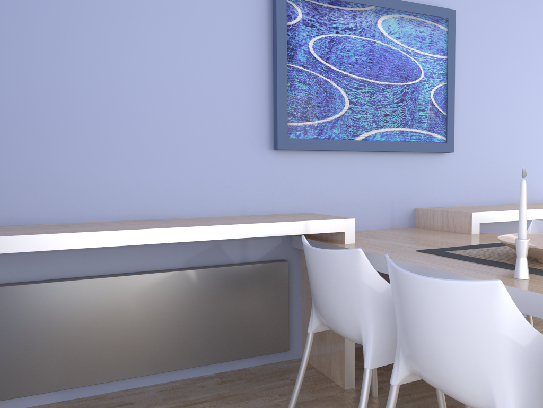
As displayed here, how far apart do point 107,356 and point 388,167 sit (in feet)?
6.25

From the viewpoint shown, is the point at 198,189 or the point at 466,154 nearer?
the point at 198,189

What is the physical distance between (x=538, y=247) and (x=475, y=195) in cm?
175

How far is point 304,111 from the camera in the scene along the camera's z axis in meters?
2.59

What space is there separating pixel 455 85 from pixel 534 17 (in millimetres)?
908

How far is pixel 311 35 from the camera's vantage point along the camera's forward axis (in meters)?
2.59

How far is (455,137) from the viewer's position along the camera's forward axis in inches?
123

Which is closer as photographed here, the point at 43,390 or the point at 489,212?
the point at 43,390

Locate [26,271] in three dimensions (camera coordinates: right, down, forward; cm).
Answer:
(-111, 30, 213)

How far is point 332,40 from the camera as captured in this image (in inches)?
104

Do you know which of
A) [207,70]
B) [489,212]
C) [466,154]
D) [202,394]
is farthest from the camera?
[466,154]

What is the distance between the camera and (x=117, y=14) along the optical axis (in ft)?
7.35

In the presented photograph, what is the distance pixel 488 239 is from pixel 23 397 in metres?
2.33

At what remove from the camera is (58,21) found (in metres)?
2.14

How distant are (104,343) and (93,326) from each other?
0.10 m

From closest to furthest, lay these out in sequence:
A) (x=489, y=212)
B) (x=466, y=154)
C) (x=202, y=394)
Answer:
(x=202, y=394) → (x=489, y=212) → (x=466, y=154)

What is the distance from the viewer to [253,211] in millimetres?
2568

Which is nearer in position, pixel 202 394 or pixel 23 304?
pixel 23 304

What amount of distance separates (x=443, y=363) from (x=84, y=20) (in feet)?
6.77

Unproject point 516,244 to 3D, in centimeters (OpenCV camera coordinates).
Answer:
(76, 13, 147)

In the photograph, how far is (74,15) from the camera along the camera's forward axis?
217 centimetres

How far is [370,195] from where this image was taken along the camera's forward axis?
113 inches

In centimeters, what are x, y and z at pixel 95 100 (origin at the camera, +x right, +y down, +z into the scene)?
(-83, -49, 222)
